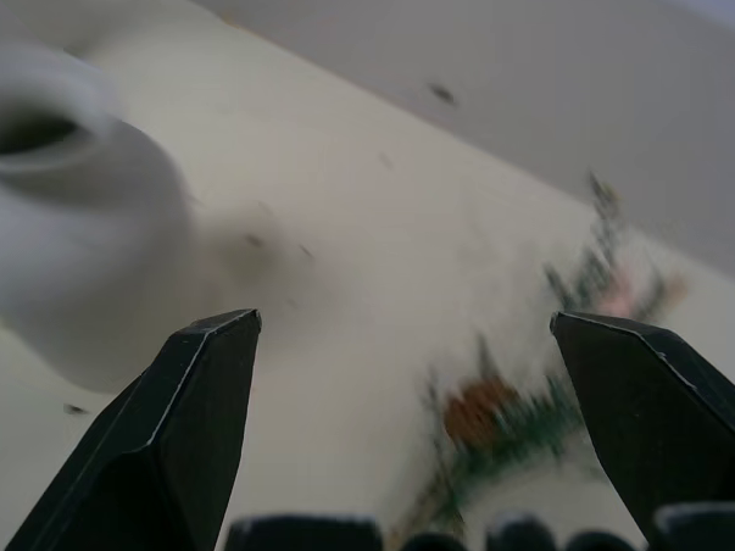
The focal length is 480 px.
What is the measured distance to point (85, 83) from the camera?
0.466 feet

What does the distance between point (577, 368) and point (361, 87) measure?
1.045 ft

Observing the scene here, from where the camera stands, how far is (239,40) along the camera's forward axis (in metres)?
0.36

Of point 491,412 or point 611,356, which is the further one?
point 491,412

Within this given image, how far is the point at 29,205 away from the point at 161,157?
49 mm

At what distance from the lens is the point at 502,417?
10.00 inches

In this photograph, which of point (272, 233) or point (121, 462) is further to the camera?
point (272, 233)

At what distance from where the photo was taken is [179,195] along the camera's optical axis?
0.17 m

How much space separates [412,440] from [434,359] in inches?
1.84

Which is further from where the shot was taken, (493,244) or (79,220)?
(493,244)

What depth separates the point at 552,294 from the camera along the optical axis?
0.31m

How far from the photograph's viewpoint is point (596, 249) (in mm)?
336

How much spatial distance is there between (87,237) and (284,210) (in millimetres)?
161

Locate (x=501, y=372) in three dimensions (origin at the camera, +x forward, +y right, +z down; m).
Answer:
(0.271, 0.075, 0.054)

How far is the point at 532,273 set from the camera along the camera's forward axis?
1.031 ft

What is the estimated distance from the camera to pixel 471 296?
295 mm

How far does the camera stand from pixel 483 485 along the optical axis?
0.769ft

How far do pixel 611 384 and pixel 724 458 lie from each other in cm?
2.4

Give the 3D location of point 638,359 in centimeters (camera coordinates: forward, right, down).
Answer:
(7.5, 4.2, 1.3)

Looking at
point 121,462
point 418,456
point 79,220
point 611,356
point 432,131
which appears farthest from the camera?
point 432,131

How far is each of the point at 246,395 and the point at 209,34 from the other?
0.34m

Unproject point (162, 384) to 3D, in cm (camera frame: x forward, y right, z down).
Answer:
(6.6, -2.8, 1.5)

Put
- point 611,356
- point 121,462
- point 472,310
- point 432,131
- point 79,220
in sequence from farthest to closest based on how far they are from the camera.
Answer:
point 432,131, point 472,310, point 79,220, point 611,356, point 121,462
